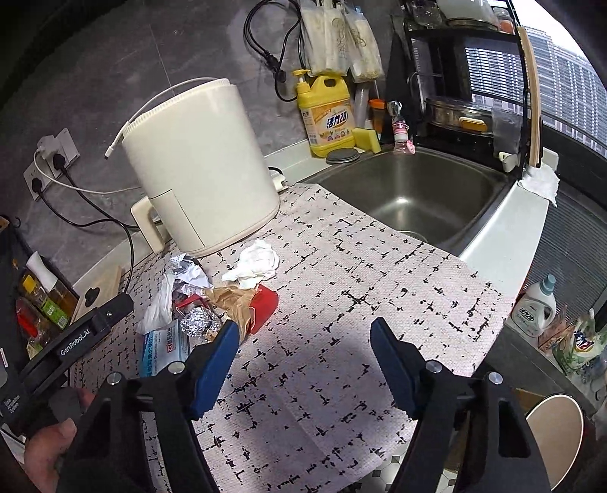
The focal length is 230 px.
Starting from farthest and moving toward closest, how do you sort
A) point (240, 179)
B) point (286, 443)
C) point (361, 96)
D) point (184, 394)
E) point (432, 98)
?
1. point (361, 96)
2. point (432, 98)
3. point (240, 179)
4. point (286, 443)
5. point (184, 394)

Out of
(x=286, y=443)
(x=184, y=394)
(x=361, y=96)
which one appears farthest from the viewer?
(x=361, y=96)

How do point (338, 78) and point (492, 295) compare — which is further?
point (338, 78)

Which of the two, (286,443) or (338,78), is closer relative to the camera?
(286,443)

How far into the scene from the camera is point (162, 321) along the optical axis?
247mm

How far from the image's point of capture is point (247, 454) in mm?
146

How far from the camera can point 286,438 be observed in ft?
0.50

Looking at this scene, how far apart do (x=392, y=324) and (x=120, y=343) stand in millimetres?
401

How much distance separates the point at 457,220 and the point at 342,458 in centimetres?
54.5

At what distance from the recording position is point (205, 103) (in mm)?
236

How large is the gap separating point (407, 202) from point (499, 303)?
1.455 feet

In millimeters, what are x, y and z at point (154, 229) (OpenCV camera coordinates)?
(-286, -59, 379)

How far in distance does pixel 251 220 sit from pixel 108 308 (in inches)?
10.17

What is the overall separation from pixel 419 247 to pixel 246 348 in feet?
0.77

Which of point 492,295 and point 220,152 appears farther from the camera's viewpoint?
point 220,152

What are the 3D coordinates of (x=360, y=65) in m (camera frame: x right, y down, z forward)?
(0.154, -0.526, 0.452)

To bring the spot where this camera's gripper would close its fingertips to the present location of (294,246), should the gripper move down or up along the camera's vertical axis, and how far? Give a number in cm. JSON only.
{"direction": "up", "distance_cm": 5.6}

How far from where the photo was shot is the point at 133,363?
9.60 inches

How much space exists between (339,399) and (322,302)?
0.11 m

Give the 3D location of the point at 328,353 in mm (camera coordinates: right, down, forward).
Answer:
(23, 87, 205)

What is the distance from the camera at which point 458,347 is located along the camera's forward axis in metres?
0.17

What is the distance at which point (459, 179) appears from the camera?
422 millimetres

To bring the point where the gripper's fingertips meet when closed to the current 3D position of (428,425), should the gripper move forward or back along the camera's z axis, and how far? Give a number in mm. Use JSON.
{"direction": "back", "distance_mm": 82}

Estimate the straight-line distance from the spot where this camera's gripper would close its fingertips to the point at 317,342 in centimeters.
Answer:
9.9

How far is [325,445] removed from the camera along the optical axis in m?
0.14

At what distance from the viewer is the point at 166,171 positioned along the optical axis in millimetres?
263

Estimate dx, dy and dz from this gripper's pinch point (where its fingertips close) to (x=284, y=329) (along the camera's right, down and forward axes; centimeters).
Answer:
(-2.1, 3.6, 10.9)
